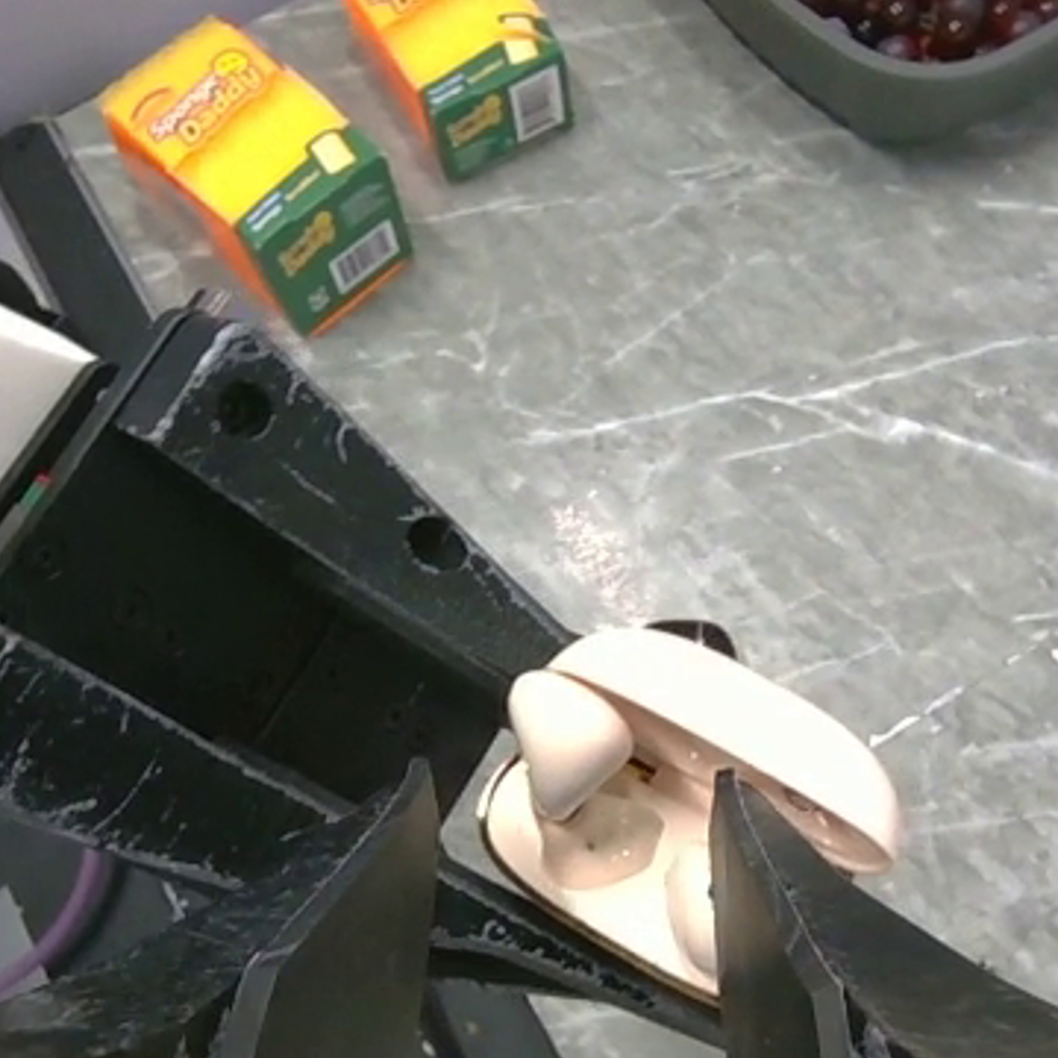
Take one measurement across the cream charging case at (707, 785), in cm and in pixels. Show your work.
True span ≈ 4.2 cm
Endpoints: (609, 943), (771, 684)
Span in pixels = √((771 − 609)² + (943 − 684)²) = 305 px
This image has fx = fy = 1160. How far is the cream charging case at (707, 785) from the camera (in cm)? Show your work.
Depth = focal length × true span / span in pixels = 1160 × 4.2 / 305 = 16.0 cm
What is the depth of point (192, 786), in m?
0.159
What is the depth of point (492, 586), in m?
0.173
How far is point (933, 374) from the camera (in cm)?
52.2
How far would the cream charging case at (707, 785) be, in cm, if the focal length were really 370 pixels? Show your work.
Depth = focal length × true span / span in pixels = 370 × 4.2 / 305 = 5.1 cm
